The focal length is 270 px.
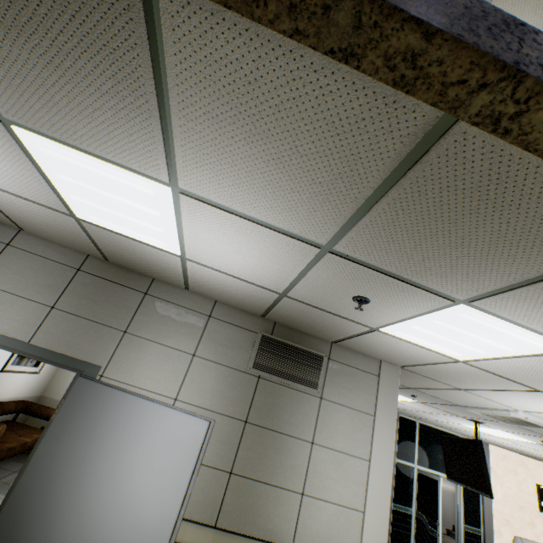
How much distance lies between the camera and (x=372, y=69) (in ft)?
2.44

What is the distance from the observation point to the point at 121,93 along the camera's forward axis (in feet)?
3.77

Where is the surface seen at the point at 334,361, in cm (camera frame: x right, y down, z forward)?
(83, 117, 355)

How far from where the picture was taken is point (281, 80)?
92 centimetres

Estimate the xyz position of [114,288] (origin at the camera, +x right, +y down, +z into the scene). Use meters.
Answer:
(-1.86, 0.20, 3.23)

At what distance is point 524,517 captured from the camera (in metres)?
8.32

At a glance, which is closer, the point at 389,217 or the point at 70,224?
the point at 389,217

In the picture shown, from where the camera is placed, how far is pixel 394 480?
25.8ft

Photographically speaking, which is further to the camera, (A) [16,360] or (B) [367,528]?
(A) [16,360]

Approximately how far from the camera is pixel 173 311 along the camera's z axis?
3295 mm

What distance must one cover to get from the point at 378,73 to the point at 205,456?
3.39 metres

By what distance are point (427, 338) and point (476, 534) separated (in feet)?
32.4

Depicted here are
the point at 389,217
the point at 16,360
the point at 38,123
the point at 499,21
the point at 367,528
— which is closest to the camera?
the point at 499,21

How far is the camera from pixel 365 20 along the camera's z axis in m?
0.66

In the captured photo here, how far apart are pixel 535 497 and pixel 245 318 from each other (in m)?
12.1

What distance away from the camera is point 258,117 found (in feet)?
3.50

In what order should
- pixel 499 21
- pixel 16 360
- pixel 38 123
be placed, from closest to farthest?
pixel 499 21 → pixel 38 123 → pixel 16 360

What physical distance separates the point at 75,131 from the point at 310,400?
10.9 feet

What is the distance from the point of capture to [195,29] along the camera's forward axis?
861 millimetres

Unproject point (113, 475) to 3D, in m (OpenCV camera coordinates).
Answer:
(-1.38, 1.77, 2.36)

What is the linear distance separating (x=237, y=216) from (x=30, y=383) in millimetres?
7224

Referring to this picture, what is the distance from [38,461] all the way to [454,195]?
146 inches

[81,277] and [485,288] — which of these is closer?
[485,288]
